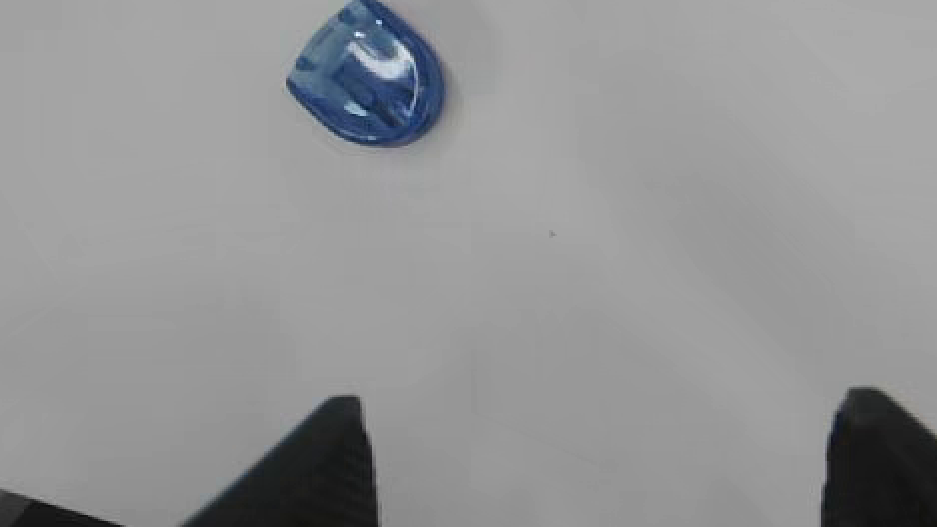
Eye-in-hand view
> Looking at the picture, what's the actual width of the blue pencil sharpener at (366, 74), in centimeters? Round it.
Somewhere near 4 cm.
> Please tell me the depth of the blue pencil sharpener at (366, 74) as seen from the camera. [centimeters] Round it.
Depth: 28 cm.
